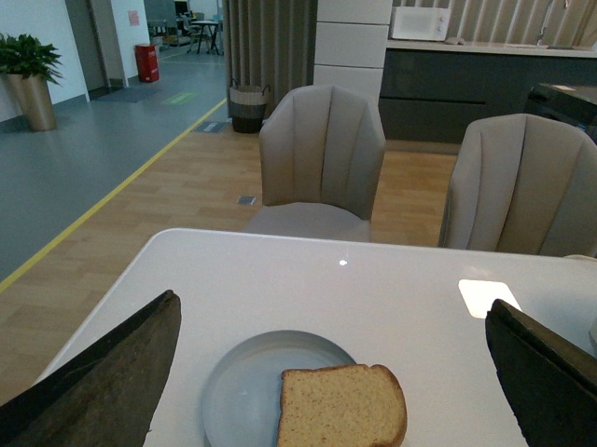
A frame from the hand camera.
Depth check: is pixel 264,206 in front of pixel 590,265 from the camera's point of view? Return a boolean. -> False
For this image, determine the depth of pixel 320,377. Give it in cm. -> 44.7 centimetres.
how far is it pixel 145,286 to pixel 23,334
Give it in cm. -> 112.7 centimetres.
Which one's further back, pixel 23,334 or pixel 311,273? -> Pixel 23,334.
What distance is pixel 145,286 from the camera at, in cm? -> 64.8 centimetres.
